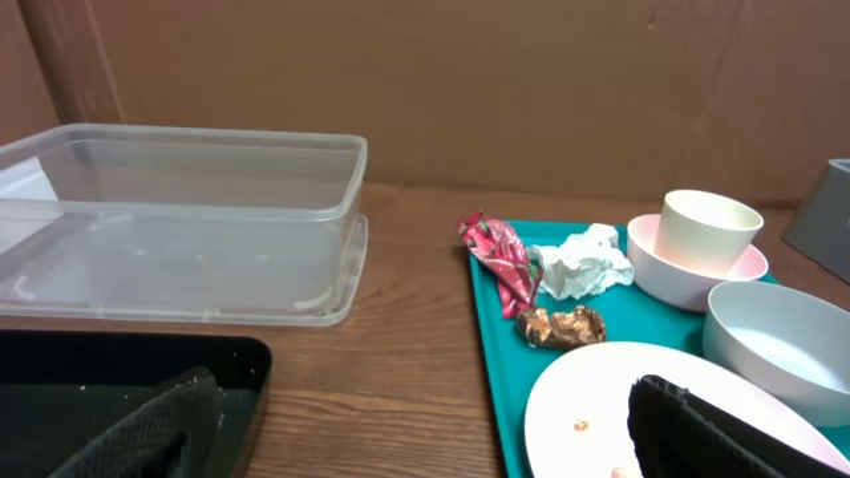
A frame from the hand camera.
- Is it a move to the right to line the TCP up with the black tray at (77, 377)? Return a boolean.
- false
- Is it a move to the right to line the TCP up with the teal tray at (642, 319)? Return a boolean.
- true
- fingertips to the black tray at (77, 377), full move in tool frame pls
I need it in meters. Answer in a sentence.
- The fingertips will meet the black tray at (77, 377) after a gripper-frame move of 0.232 m to the left, 0.136 m down and 0.144 m forward.
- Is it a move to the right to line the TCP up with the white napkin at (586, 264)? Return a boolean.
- true
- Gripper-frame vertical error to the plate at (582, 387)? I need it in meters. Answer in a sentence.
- The up/down offset of the plate at (582, 387) from the tool axis, in the tool frame, is 0.147 m down.
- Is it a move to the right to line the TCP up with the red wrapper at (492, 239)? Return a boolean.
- true
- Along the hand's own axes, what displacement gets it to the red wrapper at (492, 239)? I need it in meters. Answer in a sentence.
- The hand-frame displacement from the fingertips to the red wrapper at (492, 239) is 0.067 m to the right, 0.121 m down and 0.325 m forward.
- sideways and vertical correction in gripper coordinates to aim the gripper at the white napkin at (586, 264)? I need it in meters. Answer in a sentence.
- The sideways and vertical offset from the gripper's axis to the white napkin at (586, 264) is 0.141 m to the right and 0.114 m down.
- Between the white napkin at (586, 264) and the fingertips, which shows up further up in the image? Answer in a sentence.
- The white napkin at (586, 264) is further up in the image.
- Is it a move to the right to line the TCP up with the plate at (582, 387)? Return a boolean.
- true
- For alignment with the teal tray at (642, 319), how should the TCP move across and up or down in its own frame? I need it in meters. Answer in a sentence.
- Aligning the claw with the teal tray at (642, 319) in gripper coordinates takes 0.191 m to the right and 0.158 m down.
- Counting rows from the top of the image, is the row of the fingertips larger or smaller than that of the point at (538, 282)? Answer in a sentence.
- The row number is larger for the fingertips.
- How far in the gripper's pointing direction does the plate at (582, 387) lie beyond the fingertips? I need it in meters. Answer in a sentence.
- To be level with the plate at (582, 387), the gripper must still advance 0.149 m.
